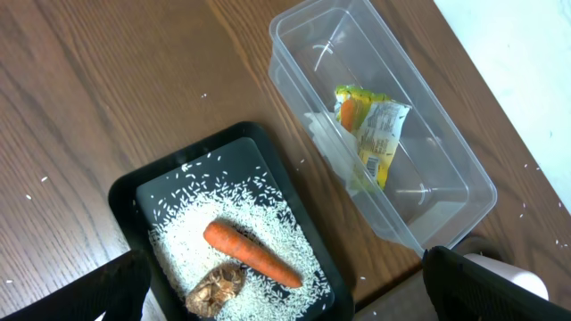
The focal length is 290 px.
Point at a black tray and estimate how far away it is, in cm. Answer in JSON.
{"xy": [134, 222], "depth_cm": 33.5}
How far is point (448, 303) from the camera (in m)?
0.084
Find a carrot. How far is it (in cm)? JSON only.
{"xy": [223, 237], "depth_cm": 33.2}
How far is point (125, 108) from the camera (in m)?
0.360
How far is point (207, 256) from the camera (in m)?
0.349
